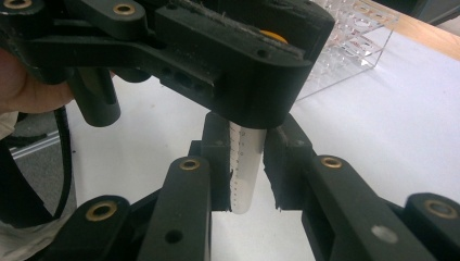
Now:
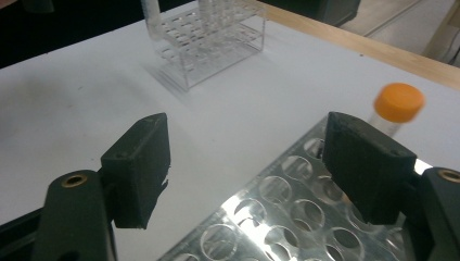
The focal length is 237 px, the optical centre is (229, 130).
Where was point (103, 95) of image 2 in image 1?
[188, 99]
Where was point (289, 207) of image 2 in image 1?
out of view
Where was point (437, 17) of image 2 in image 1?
out of view
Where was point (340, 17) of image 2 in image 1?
[438, 14]
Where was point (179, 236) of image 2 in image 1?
out of view
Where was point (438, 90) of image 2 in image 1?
out of view
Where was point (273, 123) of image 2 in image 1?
[394, 175]
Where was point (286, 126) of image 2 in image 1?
[413, 184]
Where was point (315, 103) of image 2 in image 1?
[454, 157]
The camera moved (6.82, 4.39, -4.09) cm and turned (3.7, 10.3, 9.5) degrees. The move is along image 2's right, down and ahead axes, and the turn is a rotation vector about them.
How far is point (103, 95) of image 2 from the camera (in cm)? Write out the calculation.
Match in image 1: (188, 99)
Lens distortion: small
Without the rotation = (188, 99) rotated by (-3.7, -10.3, -9.5) degrees = (139, 124)
Shift in x = 139 - 103 = 36 px
Pixels from centre = 139 - 229 = -90 px
Depth = (focal length · move right - pixels from centre · move ahead) / shift = (237 · 6.82 - (-90) · (-4.09)) / 36 = (1616.34 - 368.1) / 36 = 1248.24 / 36 = 34.7 cm
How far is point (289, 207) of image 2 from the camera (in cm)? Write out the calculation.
Match in image 1: out of view, so can't triangulate
Depth by eye ≈ 14.1 cm
